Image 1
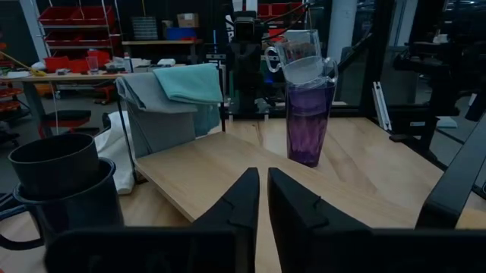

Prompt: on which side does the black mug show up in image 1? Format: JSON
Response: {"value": "left"}

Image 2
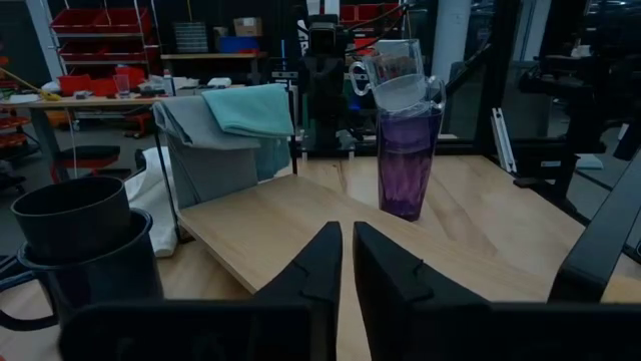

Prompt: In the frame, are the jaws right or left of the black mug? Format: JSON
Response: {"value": "right"}

